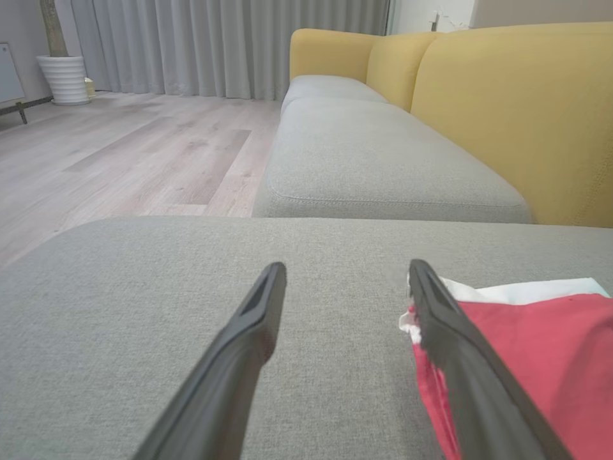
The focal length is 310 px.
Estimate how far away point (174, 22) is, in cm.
294.8
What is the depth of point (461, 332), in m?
0.073
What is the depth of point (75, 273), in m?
0.286
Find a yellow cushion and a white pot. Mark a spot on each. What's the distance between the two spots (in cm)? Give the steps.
Yellow cushion: at (398, 52), depth ≈ 169.8 cm
White pot: at (62, 69), depth ≈ 239.4 cm
Offset across the image ≈ 258.8 cm
Depth offset = 239.4 − 169.8 = 69.6 cm
Distance = √(offset across the image² + depth offset²) = √(258.8² + 69.6²) = 268.0 cm
